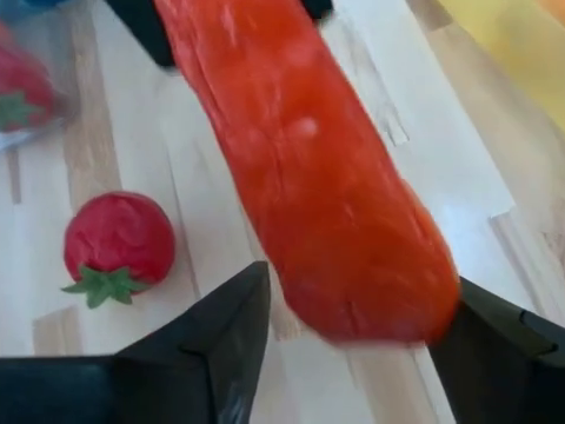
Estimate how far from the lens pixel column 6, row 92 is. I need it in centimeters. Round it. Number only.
30
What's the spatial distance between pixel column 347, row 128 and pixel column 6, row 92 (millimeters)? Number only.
325
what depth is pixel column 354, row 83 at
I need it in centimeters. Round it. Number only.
29
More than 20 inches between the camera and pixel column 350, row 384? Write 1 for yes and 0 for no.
0
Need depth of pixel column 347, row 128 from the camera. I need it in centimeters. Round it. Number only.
6
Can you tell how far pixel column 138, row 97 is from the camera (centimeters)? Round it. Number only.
34
